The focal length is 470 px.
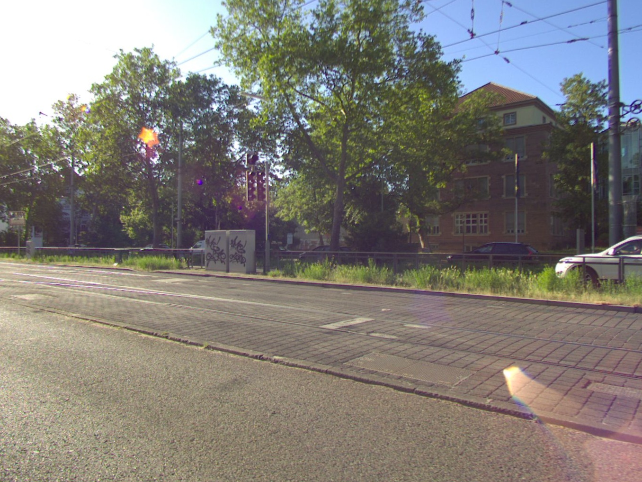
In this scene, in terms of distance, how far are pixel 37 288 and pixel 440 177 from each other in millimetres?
19554

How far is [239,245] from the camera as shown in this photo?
18.5 m

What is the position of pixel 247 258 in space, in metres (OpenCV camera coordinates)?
(-2.89, 0.66, 18.31)

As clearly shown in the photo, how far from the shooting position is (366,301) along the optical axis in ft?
33.9

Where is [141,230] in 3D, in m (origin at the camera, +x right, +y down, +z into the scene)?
(-26.22, -1.48, 66.79)

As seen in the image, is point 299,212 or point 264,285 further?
point 299,212

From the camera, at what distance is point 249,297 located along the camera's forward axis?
1074 cm

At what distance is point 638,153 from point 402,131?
50938 millimetres

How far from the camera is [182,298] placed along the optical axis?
401 inches

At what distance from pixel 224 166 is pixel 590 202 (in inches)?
1242

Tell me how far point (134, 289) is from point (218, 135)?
77.0 feet

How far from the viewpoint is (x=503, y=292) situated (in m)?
11.3

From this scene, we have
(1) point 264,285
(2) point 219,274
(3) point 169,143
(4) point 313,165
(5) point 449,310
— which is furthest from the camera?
(3) point 169,143

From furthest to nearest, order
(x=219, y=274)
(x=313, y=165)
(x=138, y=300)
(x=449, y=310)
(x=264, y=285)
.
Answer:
(x=313, y=165), (x=219, y=274), (x=264, y=285), (x=138, y=300), (x=449, y=310)

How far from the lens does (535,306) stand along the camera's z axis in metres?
10.0

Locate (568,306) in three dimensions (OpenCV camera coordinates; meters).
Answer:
(4.89, 1.26, 9.93)

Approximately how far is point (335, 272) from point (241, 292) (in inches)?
183

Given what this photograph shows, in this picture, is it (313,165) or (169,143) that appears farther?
(169,143)

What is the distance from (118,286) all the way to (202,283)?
8.15 ft

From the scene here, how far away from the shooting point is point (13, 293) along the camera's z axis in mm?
11060

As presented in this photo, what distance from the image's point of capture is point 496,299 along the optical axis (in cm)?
1091

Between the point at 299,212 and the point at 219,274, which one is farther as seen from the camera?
the point at 299,212

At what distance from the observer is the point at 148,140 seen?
39.6 meters
